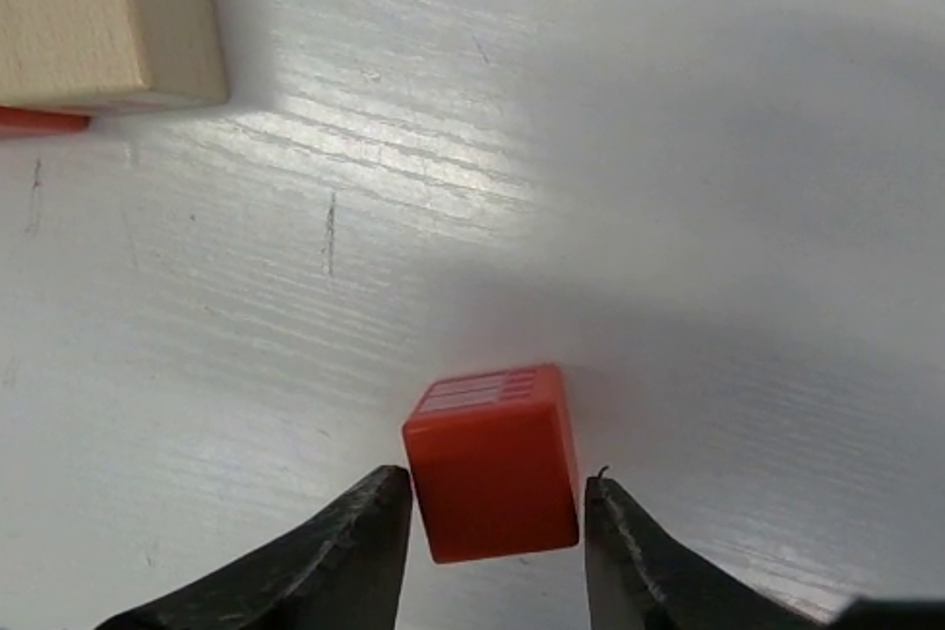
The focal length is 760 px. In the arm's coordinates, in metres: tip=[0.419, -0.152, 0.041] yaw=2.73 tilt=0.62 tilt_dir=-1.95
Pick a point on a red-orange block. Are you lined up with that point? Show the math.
Red-orange block: pixel (490, 444)
Going straight down, the gripper lands at: (491, 489)
Offset right in the picture ≈ 0.000 m
Offset up in the picture ≈ 0.012 m
Picture right, in the arm's axes = (cos(yaw), sin(yaw)) = (cos(2.73), sin(2.73)) = (-0.916, 0.400)
Picture up, in the arm's axes = (-sin(yaw), cos(yaw)) = (-0.400, -0.916)
Move = offset right × picture right + offset up × picture up = 0.000 × (-0.916, 0.400) + 0.012 × (-0.400, -0.916) = (-0.005, -0.011) m
Target = tip + move = (0.419, -0.152) + (-0.005, -0.011) = (0.414, -0.163) m
Distance to move = √((-0.005)² + (-0.011)²) = 0.012 m
Lined up (within 0.02 m)? 0.012 < 0.02, so yes
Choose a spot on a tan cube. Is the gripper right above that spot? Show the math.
Tan cube: pixel (93, 24)
Going straight down, the gripper lands at: (491, 489)
Offset right in the picture ≈ -0.063 m
Offset up in the picture ≈ 0.083 m
Picture right, in the arm's axes = (cos(yaw), sin(yaw)) = (cos(2.73), sin(2.73)) = (-0.916, 0.400)
Picture up, in the arm's axes = (-sin(yaw), cos(yaw)) = (-0.400, -0.916)
Move = offset right × picture right + offset up × picture up = -0.063 × (-0.916, 0.400) + 0.083 × (-0.400, -0.916) = (0.025, -0.101) m
Target = tip + move = (0.419, -0.152) + (0.025, -0.101) = (0.444, -0.253) m
Distance to move = √(0.025² + (-0.101)²) = 0.104 m
Lined up (within 0.02 m)? 0.104 ≥ 0.02, so no
